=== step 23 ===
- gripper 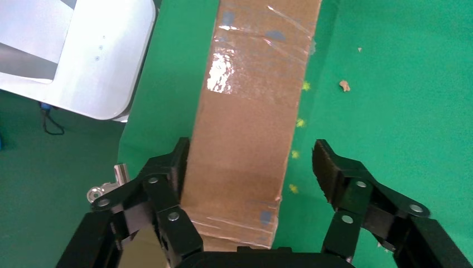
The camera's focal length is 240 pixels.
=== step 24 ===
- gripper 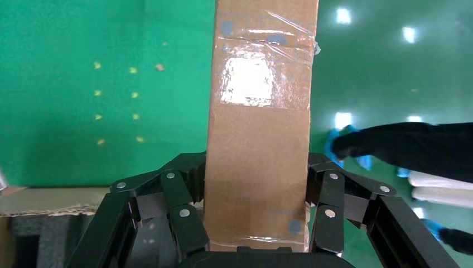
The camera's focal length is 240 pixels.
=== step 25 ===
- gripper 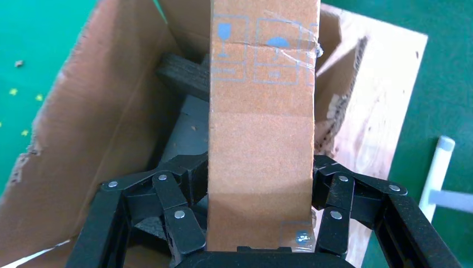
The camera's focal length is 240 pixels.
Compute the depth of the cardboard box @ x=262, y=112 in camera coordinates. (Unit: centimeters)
11.4
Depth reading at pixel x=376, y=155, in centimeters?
99.5
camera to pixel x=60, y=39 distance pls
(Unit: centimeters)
49.8
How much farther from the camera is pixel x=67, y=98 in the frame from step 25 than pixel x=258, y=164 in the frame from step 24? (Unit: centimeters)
16.1
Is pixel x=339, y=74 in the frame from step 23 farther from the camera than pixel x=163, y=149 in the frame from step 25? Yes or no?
no
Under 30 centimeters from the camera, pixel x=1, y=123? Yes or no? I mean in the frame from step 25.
no
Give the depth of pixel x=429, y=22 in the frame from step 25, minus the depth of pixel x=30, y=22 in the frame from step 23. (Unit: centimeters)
61.6
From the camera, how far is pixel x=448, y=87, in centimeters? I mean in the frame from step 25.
125.1
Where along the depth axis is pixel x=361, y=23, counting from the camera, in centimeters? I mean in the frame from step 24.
85.8
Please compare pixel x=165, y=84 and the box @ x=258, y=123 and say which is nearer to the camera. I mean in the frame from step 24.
box @ x=258, y=123
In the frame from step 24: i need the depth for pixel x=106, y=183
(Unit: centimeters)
53.1
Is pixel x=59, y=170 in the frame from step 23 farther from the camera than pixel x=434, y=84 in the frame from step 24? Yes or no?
yes
